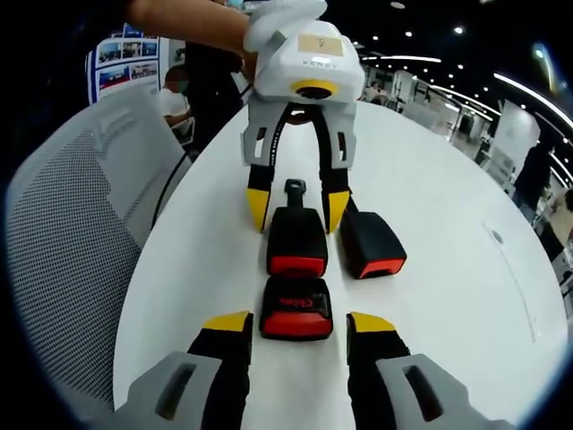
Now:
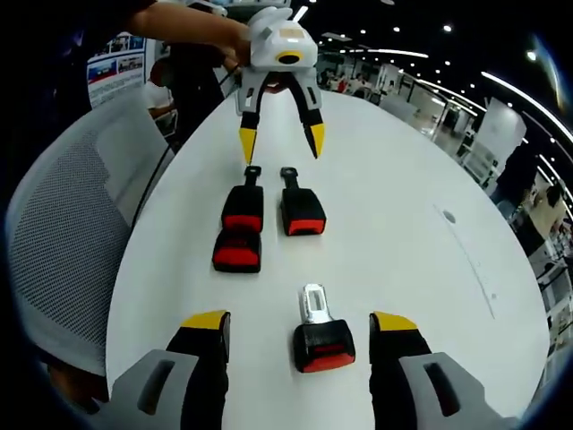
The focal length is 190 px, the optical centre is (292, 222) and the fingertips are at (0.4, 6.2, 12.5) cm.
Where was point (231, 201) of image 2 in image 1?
[278, 230]
